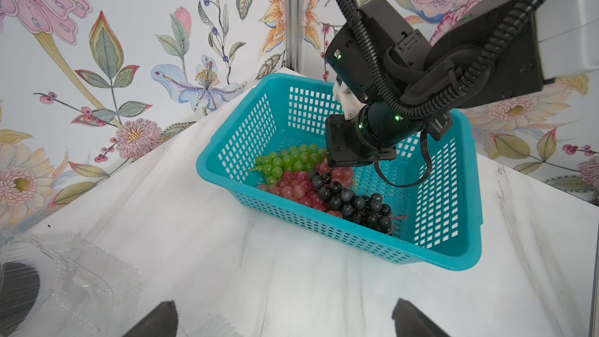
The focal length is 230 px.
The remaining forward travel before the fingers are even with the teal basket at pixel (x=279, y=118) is 0.42 m.
